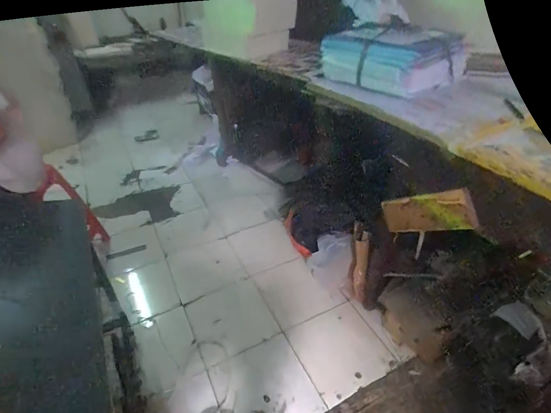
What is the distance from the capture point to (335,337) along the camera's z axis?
4.008 ft

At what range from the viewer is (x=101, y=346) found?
3.252ft

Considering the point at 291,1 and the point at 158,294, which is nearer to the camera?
the point at 291,1

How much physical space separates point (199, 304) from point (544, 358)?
1.112 meters

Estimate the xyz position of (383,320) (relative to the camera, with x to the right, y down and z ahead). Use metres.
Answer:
(0.392, 0.416, 1.208)

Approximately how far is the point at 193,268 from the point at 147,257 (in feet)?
0.754

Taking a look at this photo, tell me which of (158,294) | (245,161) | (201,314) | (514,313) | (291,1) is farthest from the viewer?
(245,161)

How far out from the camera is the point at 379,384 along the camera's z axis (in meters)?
1.072

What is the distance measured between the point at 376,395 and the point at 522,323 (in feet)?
1.554

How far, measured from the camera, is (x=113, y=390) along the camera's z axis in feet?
3.211

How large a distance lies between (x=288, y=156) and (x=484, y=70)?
3.673ft

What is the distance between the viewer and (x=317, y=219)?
130.7cm

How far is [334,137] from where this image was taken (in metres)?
1.134

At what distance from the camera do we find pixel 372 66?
0.855 meters

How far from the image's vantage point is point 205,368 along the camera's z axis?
114.7 cm

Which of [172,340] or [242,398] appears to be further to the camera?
[172,340]

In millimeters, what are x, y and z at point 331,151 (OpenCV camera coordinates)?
(200, -195, 1186)

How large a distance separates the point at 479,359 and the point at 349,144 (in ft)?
2.524

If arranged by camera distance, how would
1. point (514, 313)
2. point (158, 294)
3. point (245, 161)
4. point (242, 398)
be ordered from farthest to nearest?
point (245, 161)
point (158, 294)
point (242, 398)
point (514, 313)

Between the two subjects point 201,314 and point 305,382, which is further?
point 201,314

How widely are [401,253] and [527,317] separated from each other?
1.235 feet

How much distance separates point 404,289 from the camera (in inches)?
45.84

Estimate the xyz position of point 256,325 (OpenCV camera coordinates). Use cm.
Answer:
(-7.2, 45.0, 125.2)
